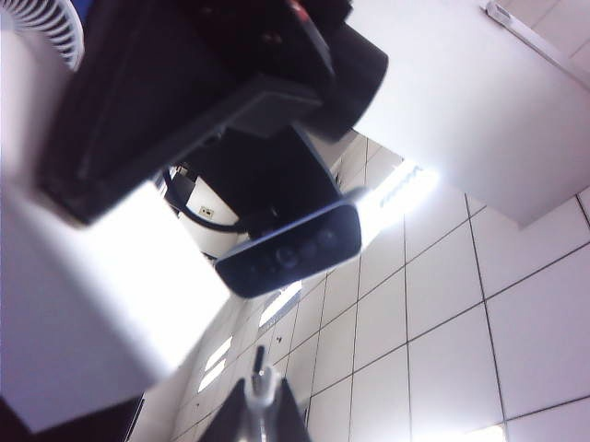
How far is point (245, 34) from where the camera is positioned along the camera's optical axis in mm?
119

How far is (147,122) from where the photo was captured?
0.088m

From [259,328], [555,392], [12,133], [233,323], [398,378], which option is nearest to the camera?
[12,133]

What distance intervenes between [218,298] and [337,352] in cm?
273.0

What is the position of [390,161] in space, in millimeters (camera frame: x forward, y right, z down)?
(3291, 707, -457)

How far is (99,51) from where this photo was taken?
8.7 cm

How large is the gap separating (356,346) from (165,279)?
258.9cm

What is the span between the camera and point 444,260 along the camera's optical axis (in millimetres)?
2183

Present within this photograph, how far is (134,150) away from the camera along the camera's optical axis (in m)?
0.083

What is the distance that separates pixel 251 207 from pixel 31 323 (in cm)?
11.8

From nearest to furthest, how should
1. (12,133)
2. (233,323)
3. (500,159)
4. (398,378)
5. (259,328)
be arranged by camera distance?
(12,133)
(500,159)
(398,378)
(259,328)
(233,323)

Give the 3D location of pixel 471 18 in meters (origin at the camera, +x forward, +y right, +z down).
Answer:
(1.330, 0.540, -0.635)

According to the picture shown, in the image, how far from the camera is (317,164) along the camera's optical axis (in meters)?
0.174

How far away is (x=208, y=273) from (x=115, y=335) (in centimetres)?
2.5

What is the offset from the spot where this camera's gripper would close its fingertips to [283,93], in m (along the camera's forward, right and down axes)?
(0.020, 0.004, -0.072)

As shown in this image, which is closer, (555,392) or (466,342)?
(555,392)

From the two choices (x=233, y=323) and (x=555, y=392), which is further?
(x=233, y=323)

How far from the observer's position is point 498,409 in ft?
5.030

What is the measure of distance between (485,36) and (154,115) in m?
1.518

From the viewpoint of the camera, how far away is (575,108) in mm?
1432

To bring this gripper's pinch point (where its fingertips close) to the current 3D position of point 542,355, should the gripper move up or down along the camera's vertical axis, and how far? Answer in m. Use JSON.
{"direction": "down", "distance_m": 0.434}

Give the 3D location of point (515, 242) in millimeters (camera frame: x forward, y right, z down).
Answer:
(1807, 924, 98)

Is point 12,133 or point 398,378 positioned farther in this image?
point 398,378

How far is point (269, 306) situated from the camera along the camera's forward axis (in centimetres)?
407.2

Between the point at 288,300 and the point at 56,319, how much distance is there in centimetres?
377.8

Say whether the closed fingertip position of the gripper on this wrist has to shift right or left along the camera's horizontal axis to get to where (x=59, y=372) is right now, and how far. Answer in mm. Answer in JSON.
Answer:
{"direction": "left", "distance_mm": 37}

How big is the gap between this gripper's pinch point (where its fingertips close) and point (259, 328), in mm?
4080
